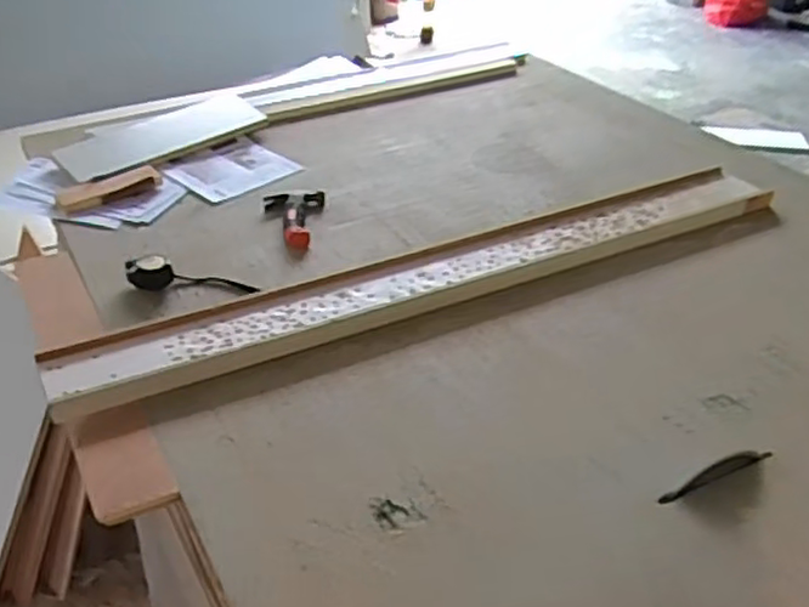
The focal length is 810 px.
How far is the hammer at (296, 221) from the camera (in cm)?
131.6
